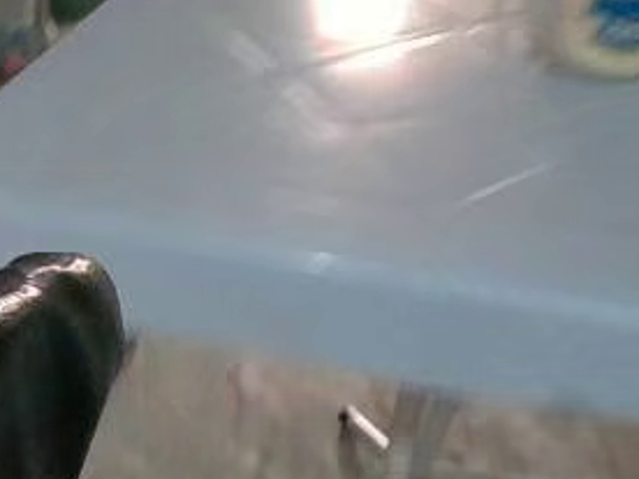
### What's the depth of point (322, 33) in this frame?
About 0.417 metres.

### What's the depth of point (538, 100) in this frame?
About 0.374 metres.

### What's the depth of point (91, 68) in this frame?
About 0.364 metres.

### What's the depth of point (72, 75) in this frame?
About 0.356 metres.

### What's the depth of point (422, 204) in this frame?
About 0.298 metres.

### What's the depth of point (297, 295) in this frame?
About 0.275 metres.

